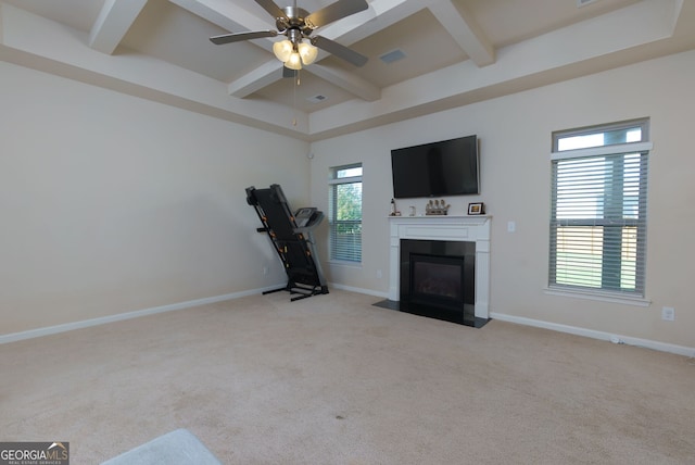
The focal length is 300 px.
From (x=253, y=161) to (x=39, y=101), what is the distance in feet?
8.46

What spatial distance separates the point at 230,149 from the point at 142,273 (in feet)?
7.32

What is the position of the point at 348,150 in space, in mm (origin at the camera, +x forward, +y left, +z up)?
(5492, -10, 1480)

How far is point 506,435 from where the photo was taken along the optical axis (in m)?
1.77

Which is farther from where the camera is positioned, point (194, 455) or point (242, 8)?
point (242, 8)

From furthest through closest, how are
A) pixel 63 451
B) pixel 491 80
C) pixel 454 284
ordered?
pixel 454 284
pixel 491 80
pixel 63 451

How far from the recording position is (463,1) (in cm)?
271

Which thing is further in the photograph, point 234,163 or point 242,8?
point 234,163

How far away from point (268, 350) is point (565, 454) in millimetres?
2324

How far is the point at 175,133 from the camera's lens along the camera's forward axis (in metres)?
4.28

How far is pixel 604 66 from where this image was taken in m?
3.12

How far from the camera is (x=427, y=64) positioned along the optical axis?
12.7 ft

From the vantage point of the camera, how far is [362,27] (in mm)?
2826

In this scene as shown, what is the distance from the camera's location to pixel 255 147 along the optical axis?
5.21 metres

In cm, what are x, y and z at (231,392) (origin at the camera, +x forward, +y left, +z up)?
(221, 84, -116)

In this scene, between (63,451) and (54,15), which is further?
(54,15)

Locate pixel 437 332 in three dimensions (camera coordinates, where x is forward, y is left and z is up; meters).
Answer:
(3.42, -1.01, -1.13)

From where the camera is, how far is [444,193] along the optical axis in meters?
4.30

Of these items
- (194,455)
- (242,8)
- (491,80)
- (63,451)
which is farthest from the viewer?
(491,80)

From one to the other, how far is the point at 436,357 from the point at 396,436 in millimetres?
1141

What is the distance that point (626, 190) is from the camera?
3.14m

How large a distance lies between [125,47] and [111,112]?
2.55 ft

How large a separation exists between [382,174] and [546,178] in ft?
7.54
